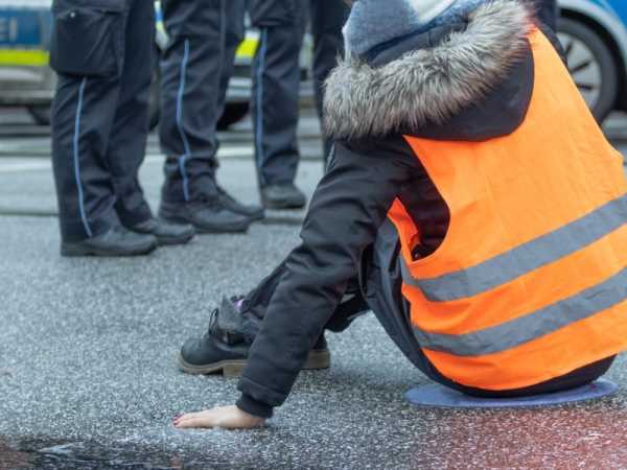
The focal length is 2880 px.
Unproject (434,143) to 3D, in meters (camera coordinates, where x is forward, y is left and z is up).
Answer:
(5.12, -0.21, 0.16)

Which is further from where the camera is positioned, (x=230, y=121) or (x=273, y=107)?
(x=230, y=121)

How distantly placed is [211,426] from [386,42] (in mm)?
801

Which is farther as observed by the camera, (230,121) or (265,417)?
(230,121)

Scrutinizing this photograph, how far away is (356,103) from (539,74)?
14.2 inches

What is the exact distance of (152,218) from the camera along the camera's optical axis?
9.93 m

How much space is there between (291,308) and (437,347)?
338 mm

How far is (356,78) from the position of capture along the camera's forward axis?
521 centimetres

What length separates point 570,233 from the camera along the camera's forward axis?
5262 millimetres

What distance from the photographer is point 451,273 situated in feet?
17.1

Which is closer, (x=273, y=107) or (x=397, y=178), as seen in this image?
(x=397, y=178)

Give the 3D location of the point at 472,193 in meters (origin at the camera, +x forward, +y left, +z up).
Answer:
(5.13, -0.28, 0.07)

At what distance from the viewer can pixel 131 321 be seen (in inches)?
294

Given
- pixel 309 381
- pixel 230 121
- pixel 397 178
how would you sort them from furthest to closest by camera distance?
pixel 230 121 → pixel 309 381 → pixel 397 178

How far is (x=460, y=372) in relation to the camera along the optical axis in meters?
5.44

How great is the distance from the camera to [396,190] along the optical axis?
5.20 meters

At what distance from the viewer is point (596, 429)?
5.29m

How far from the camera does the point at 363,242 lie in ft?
17.1

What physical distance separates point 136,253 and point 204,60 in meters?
1.06

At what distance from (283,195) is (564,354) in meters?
6.01

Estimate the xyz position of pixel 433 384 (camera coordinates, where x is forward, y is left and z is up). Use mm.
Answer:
(6016, -250, -313)

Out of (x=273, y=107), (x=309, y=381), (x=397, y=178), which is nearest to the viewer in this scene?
(x=397, y=178)

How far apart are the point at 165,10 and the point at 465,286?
16.9 ft
